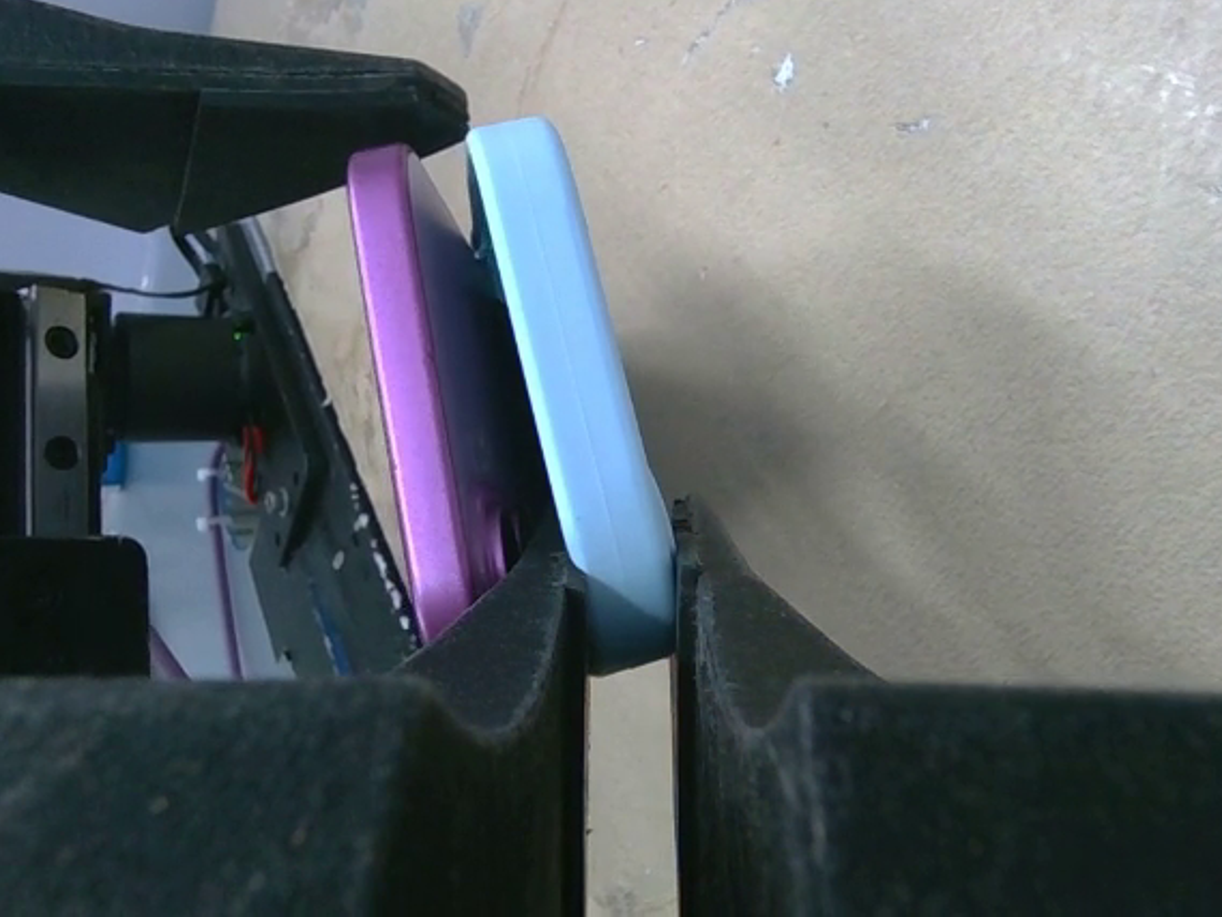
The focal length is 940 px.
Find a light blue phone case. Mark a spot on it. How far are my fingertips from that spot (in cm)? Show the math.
Where the fingertips would meet: at (634, 512), depth ~ 15.0 cm
Light blue phone case: at (522, 185), depth ~ 11.6 cm
Forward = object depth - fingertip depth = 11.6 - 15.0 = -3.4 cm
Right of the fingertips ~ -1.4 cm
Down from the fingertips ~ -4.4 cm
Straight-line distance = sqrt(forward**2 + right**2 + down**2) = sqrt((-3.4)**2 + (-1.4)**2 + (-4.4)**2) = 5.7 cm
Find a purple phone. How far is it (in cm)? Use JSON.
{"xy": [471, 492], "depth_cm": 11.3}
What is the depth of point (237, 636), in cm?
51.9
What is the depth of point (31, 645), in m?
0.146
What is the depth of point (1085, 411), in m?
0.142
